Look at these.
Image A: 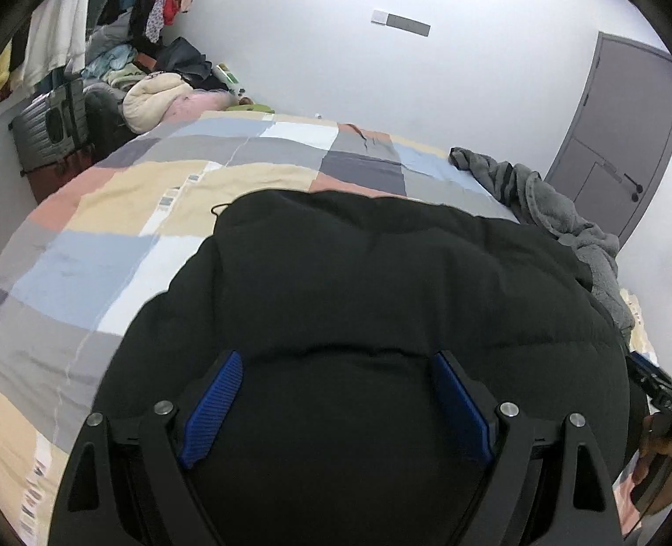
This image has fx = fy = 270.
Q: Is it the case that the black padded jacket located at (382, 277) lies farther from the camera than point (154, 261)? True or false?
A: False
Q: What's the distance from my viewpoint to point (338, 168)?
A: 522 millimetres
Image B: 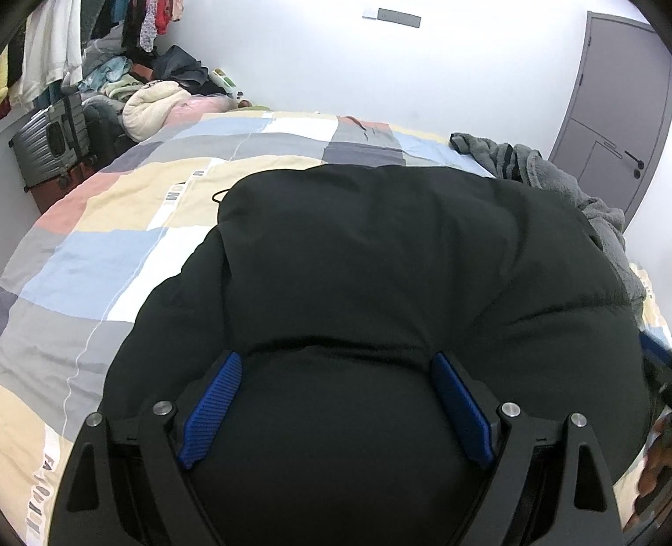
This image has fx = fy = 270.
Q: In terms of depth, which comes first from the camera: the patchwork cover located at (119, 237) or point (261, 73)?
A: The patchwork cover located at (119, 237)
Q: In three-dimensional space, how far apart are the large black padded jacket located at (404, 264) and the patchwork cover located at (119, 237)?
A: 384 millimetres
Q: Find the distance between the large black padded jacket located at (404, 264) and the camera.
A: 132 millimetres
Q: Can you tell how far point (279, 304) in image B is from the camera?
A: 124 millimetres
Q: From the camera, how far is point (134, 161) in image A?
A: 443 millimetres
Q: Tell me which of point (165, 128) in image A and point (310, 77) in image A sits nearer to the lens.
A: Point (165, 128) in image A
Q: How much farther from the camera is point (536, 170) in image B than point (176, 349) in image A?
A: 382 millimetres
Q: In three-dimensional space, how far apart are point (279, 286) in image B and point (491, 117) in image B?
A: 1925 millimetres
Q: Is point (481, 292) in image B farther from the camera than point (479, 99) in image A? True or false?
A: False
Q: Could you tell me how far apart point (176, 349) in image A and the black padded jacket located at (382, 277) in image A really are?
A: 109 millimetres
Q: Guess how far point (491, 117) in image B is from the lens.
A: 1358 millimetres
